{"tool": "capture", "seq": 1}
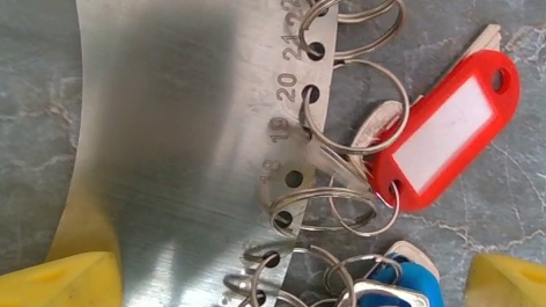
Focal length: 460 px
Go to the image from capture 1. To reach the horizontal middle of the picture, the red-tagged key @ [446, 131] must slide left.
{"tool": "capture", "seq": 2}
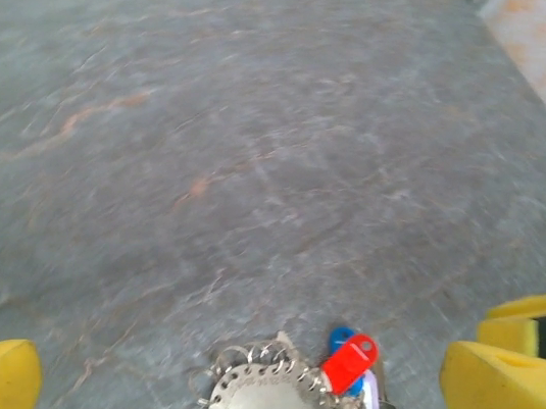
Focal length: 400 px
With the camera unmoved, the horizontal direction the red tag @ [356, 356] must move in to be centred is left.
